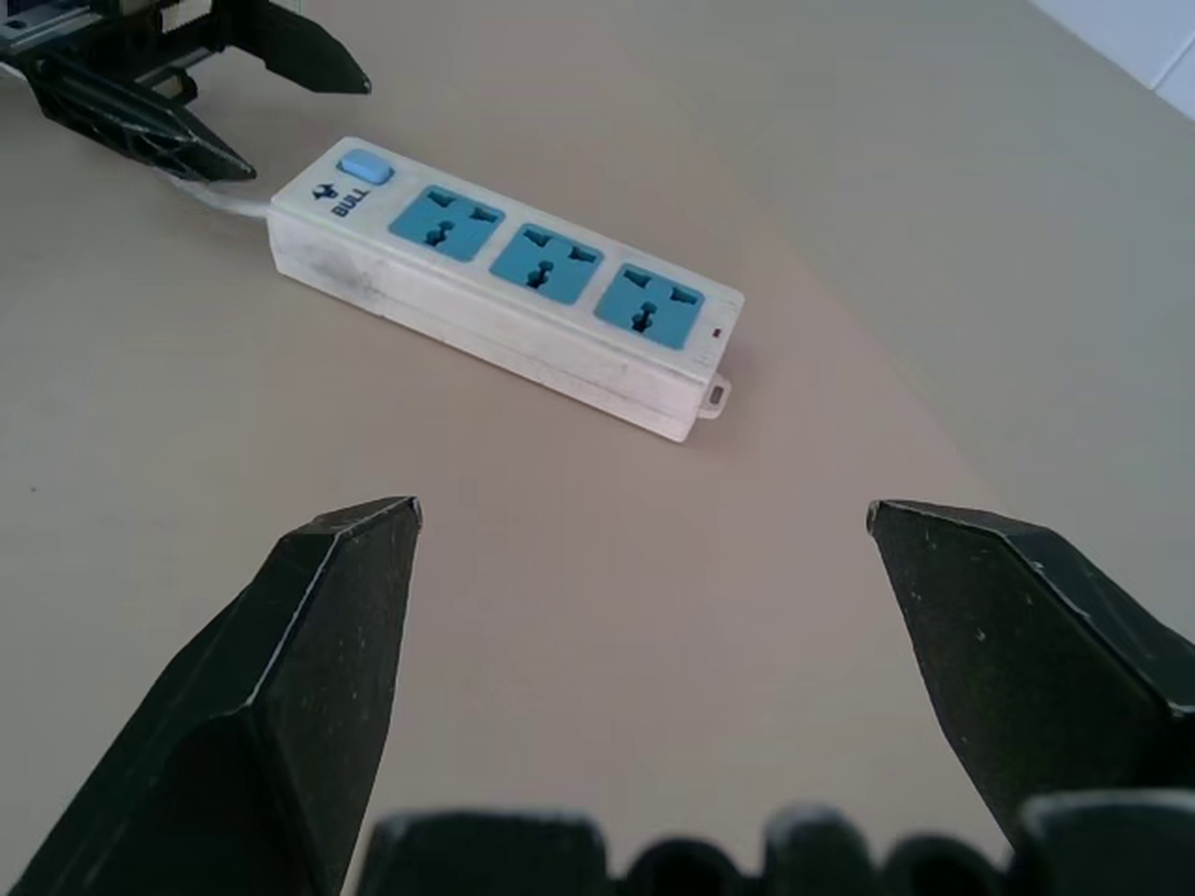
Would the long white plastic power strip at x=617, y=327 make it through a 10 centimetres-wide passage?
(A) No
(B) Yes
(B) Yes
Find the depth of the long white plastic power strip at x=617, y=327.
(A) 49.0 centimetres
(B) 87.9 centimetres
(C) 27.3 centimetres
(C) 27.3 centimetres
